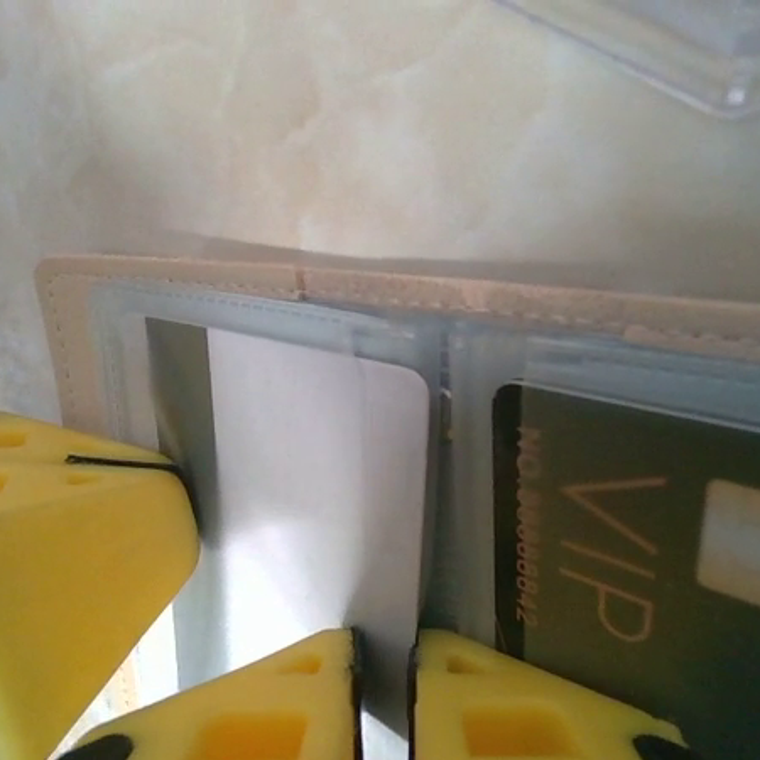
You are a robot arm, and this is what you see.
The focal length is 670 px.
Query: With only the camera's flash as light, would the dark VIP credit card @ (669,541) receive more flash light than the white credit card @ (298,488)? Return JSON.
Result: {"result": "yes"}
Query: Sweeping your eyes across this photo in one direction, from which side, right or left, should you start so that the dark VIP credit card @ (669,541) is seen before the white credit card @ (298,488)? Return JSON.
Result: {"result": "right"}
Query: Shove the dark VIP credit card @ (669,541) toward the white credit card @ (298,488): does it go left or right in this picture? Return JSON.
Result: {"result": "left"}
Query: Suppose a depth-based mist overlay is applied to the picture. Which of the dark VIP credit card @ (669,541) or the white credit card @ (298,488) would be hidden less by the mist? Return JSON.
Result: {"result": "the dark VIP credit card"}
